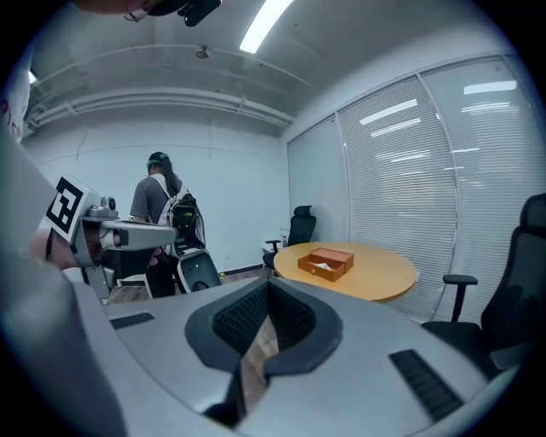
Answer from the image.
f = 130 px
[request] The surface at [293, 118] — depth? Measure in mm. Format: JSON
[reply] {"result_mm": 2139}
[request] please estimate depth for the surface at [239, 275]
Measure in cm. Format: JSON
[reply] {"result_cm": 218.9}
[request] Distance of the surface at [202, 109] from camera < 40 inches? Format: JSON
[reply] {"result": false}
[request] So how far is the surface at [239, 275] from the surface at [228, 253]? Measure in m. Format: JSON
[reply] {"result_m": 0.462}
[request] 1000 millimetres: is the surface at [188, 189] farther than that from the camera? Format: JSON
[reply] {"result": true}
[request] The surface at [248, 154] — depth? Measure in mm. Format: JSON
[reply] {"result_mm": 2296}
